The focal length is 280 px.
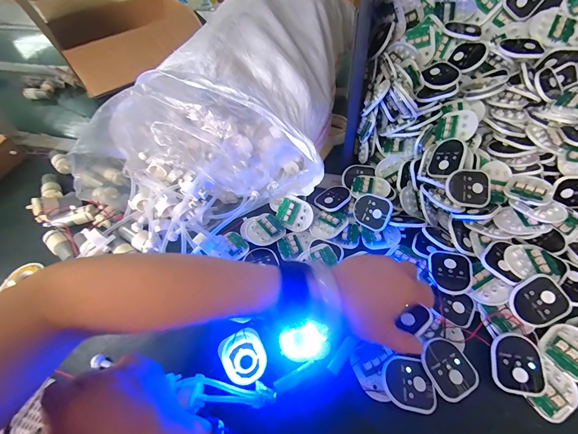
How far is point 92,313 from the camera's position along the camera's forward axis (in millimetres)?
212

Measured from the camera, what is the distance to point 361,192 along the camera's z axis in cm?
43.3

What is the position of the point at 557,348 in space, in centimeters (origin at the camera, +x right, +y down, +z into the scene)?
(29.7, 14.6, 31.1)

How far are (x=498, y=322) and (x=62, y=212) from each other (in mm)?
619

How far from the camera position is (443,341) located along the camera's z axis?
1.044 ft

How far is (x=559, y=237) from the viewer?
369 mm

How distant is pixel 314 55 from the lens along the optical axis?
48.9cm

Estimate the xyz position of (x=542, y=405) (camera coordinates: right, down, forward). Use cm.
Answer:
(25.8, 19.2, 28.6)

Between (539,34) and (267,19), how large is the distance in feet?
1.381

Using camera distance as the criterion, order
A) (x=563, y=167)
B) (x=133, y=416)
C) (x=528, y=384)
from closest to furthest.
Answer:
(x=133, y=416) < (x=528, y=384) < (x=563, y=167)

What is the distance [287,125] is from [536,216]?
0.341 m

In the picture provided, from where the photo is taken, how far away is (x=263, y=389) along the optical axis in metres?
0.301

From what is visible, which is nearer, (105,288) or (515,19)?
(105,288)

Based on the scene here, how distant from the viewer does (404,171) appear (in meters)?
0.436

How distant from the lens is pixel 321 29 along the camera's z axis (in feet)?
1.693

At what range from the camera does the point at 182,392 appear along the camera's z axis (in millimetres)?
285

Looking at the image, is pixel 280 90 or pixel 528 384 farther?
pixel 280 90

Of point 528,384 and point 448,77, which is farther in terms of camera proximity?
point 448,77

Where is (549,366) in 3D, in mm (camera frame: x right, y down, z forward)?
(285, 163, 308)

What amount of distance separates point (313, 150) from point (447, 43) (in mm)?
287

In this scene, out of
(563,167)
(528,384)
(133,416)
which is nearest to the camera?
(133,416)

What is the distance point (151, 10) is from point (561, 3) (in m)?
1.011

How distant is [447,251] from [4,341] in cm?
44.2
